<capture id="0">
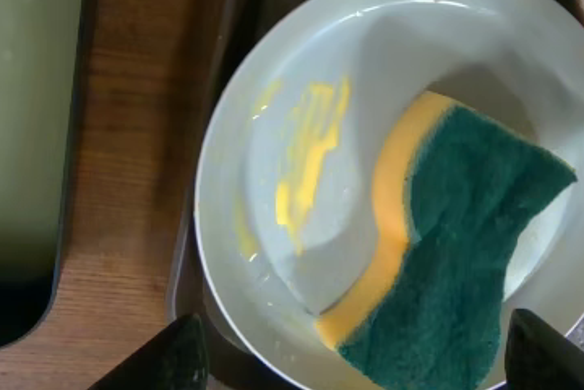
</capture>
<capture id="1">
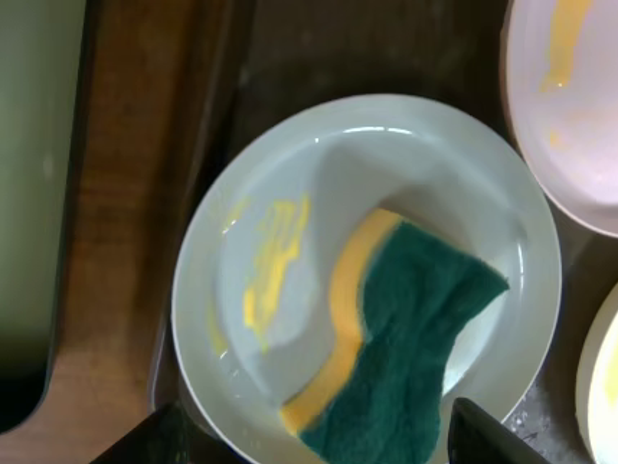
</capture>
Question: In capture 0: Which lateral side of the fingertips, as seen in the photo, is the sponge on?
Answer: Right

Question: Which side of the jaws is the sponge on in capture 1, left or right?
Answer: Right

